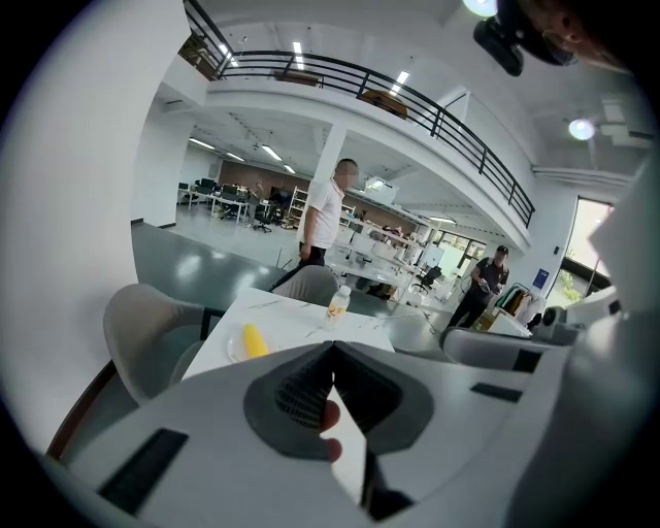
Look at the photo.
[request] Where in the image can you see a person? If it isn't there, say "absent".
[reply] (328, 211)
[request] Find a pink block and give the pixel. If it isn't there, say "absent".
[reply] absent
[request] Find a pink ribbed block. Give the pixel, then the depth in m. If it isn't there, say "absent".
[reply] absent
